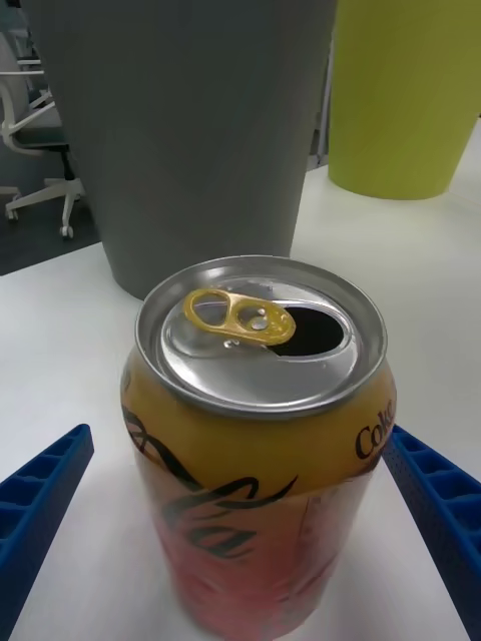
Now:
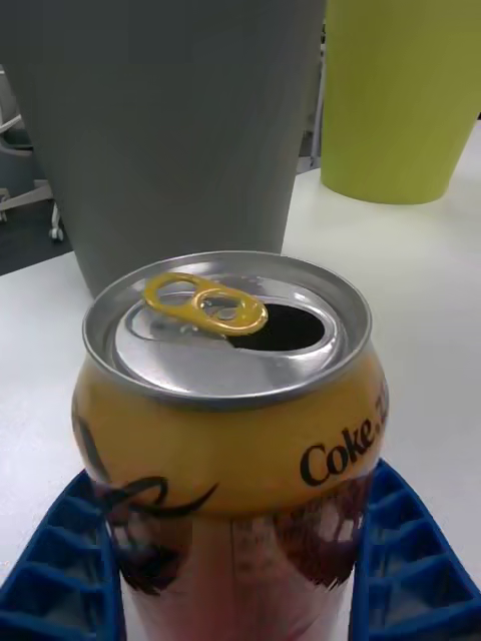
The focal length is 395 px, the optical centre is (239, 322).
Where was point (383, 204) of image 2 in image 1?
[387, 201]
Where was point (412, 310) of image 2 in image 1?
[413, 298]
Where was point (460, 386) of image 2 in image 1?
[455, 364]
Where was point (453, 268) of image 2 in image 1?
[453, 260]
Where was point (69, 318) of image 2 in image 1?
[98, 304]
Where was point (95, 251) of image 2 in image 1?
[124, 242]
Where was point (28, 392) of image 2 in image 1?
[66, 367]
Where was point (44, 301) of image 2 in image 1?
[74, 289]
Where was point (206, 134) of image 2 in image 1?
[227, 137]
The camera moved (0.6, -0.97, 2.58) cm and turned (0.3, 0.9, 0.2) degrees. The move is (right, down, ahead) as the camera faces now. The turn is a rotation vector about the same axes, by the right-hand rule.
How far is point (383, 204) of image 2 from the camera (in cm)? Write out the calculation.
Same point in image 1: (387, 201)
Lens distortion: small
Without the rotation = (387, 201) rotated by (-0.3, -0.9, -0.2) degrees = (379, 203)
Shift in x = 379 - 383 = -4 px, too small to triangulate
Depth by eye: about 46.3 cm
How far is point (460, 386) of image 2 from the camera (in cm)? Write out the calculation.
Same point in image 1: (455, 364)
Lens distortion: small
Without the rotation = (455, 364) rotated by (-0.3, -0.9, -0.2) degrees = (447, 365)
Shift in y = 365 - 386 = -21 px
Pixels from centre = 365 - 322 = 43 px
Depth = (focal length * move down - pixels from centre * move ahead) / shift = (395 * (-0.97) - 43 * 2.58) / (-21) = (-383.15 - 110.94) / (-21) = -494.09 / (-21) = 23.5 cm
